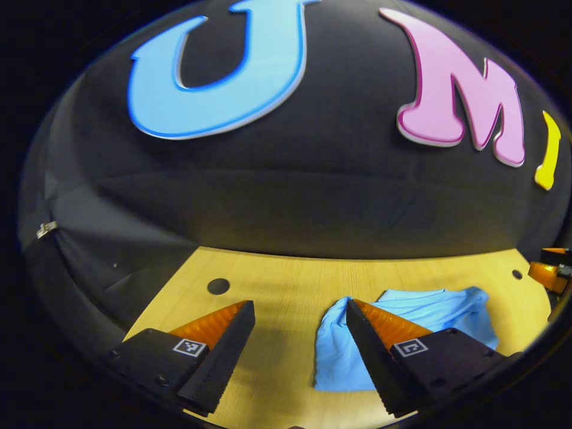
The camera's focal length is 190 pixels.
From the lens, the spot at [447, 199] is about twenty-four centimetres away.
The spot at [333, 297] lies at roughly thirty-three centimetres from the camera.
The spot at [397, 302] lies at roughly twenty-eight centimetres from the camera.
Out of the spot at [199, 155] and the spot at [462, 258], closest to the camera is the spot at [199, 155].
Relative to the camera, the spot at [397, 270] sits at a depth of thirty-seven centimetres.
Measured point to point, the spot at [199, 155] and the spot at [283, 353] are thirty-seven centimetres apart.
